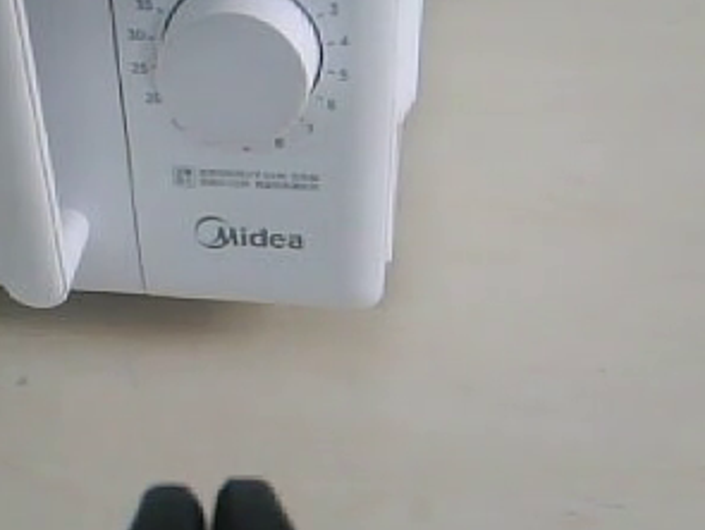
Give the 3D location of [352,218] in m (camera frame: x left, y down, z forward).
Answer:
(0.000, -0.014, 0.355)

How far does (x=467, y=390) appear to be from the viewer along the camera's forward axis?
37.5 cm

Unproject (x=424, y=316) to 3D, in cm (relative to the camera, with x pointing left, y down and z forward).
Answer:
(-2.4, 1.7, 40.4)

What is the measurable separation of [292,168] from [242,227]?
0.091 ft

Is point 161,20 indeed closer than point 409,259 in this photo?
Yes

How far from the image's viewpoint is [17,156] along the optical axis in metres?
0.317

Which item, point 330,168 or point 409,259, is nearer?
point 330,168

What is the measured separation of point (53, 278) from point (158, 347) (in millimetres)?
60

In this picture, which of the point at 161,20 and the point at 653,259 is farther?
the point at 653,259

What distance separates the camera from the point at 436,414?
14.43 inches

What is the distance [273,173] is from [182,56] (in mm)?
49

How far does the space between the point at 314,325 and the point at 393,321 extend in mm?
27

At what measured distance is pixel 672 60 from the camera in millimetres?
548

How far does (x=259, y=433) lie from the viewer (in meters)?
0.360

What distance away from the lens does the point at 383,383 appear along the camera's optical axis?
1.238 ft

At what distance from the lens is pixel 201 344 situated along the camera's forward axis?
39.5 centimetres

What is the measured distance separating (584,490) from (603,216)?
139 mm

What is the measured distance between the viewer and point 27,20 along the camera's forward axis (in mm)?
324

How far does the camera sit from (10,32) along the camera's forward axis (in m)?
0.295

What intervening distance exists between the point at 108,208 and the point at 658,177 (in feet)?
0.723

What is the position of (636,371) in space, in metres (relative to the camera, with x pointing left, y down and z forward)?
(-0.088, 0.033, 0.381)
